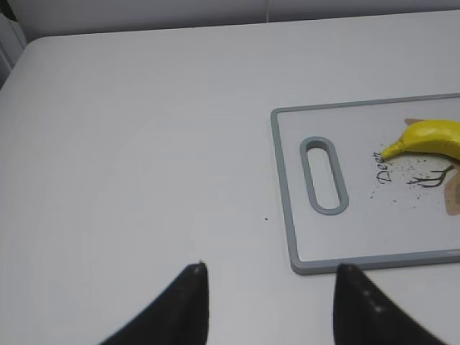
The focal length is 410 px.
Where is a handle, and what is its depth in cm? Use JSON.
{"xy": [321, 143], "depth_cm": 46.7}
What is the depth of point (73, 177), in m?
0.452
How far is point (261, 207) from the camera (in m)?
0.419
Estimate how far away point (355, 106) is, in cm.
50.5
